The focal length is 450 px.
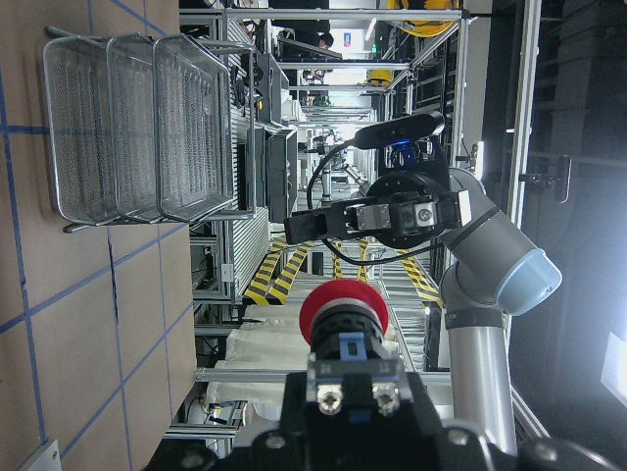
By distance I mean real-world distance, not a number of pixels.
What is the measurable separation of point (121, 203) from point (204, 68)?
0.947 feet

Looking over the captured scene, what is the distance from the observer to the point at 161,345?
109.5 cm

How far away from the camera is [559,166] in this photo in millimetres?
1198

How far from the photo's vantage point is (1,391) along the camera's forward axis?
1.824 feet

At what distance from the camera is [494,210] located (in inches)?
20.12

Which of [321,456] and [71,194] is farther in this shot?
[71,194]

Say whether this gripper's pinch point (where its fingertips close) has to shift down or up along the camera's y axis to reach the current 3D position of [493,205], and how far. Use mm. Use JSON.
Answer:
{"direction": "up", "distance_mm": 94}

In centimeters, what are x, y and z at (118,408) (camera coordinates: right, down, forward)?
(-38.1, 32.9, 87.3)

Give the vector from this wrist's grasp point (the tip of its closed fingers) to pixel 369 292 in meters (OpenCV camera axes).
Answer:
(0.010, -0.034, 0.033)

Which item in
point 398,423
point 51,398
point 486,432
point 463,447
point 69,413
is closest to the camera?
point 463,447

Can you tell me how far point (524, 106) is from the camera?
1219 millimetres

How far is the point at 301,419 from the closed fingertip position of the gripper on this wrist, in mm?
39

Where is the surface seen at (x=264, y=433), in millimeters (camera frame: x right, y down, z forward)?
(-13, 50, 116)

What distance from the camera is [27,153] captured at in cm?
59.8

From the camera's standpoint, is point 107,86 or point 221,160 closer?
point 107,86

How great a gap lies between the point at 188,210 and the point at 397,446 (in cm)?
64.8

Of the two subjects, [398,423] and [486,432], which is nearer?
[398,423]

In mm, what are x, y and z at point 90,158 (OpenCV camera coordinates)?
(-353, -124, 712)

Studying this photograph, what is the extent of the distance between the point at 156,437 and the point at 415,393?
1106 mm

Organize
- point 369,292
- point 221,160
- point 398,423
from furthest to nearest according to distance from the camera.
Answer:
point 221,160 → point 369,292 → point 398,423

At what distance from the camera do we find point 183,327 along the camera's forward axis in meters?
1.265

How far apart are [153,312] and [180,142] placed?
474 mm

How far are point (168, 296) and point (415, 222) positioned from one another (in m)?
0.929

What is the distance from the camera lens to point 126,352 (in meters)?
0.909

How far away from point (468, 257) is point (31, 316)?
0.570 metres

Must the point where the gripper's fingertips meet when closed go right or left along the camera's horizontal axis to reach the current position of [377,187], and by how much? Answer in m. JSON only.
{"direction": "right", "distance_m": 0.043}

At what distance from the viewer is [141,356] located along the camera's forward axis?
98.2 cm
